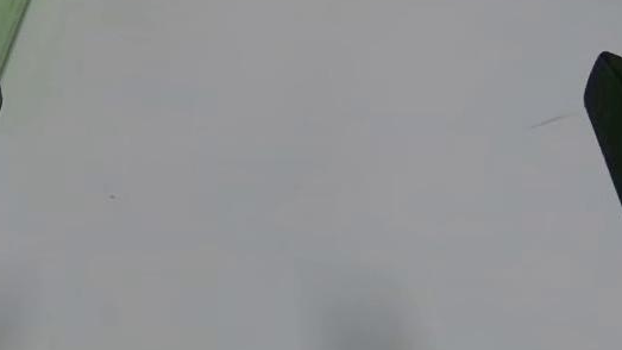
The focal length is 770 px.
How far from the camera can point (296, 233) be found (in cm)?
23.5

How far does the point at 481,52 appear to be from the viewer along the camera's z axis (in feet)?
0.990

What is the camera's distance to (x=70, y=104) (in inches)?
10.49

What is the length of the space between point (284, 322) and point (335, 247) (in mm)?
30

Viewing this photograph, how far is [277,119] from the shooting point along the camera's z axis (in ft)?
0.882

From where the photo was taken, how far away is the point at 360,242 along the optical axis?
0.235 metres

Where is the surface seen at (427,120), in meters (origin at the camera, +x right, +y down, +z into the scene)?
(0.039, -0.019, 0.273)

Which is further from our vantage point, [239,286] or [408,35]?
[408,35]

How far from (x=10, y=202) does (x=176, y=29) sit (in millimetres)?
103

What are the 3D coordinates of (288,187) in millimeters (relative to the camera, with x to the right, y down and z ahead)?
(-8, 4, 247)

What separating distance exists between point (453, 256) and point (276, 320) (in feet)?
0.186

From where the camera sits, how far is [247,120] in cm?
26.7

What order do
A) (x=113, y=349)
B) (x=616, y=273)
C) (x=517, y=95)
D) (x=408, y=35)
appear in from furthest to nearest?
(x=408, y=35), (x=517, y=95), (x=616, y=273), (x=113, y=349)

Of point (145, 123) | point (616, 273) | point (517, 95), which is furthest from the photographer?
point (517, 95)

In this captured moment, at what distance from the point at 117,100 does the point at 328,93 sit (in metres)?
0.076

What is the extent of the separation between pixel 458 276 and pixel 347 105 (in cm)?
7.7

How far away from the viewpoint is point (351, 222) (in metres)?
0.239

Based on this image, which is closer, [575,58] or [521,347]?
[521,347]

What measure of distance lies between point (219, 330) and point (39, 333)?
0.048 m

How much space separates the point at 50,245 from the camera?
0.224 metres

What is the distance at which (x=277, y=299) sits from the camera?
0.716 feet

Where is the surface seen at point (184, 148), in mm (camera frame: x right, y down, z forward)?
(-43, -9, 256)

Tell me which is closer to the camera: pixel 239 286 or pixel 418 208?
pixel 239 286
